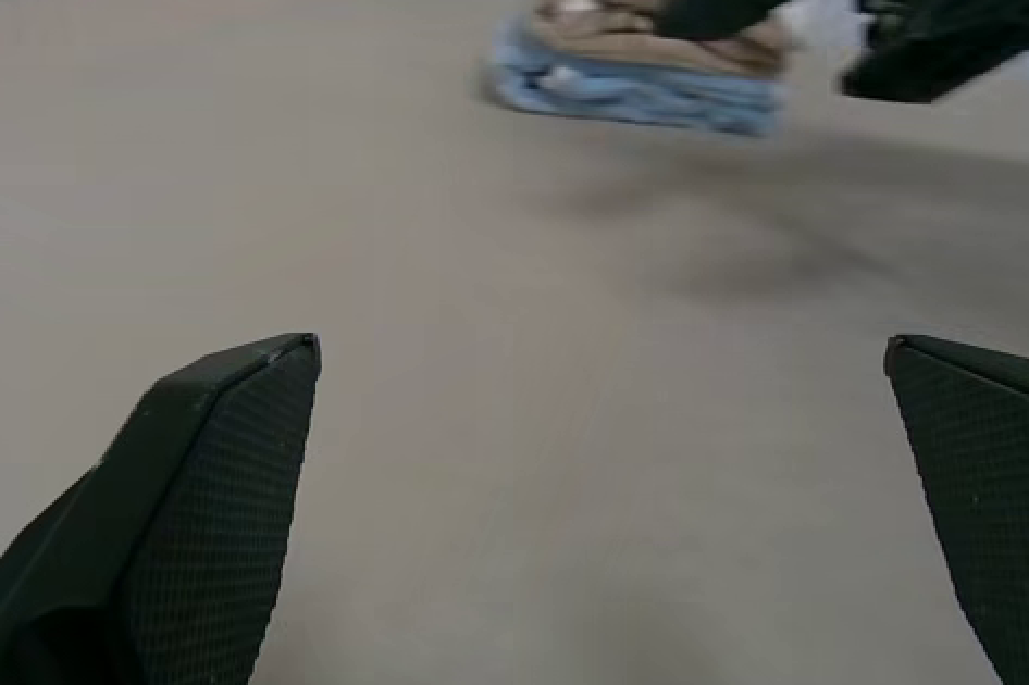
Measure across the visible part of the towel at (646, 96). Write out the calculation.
True size: about 15.0 cm
Edge pixels: (493, 60), (774, 126)
Size in pixels = sqrt((774 - 493)^2 + (126 - 60)^2) = 289 px
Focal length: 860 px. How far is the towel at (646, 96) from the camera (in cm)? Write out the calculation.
Depth = focal length * true size / size in pixels = 860 * 15.0 / 289 = 44.6 cm
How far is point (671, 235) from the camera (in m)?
0.328
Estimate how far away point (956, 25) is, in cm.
24.8
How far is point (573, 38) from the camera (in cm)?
42.5
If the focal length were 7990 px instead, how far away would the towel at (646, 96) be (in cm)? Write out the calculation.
Depth = focal length * true size / size in pixels = 7990 * 15.0 / 289 = 414.7 cm
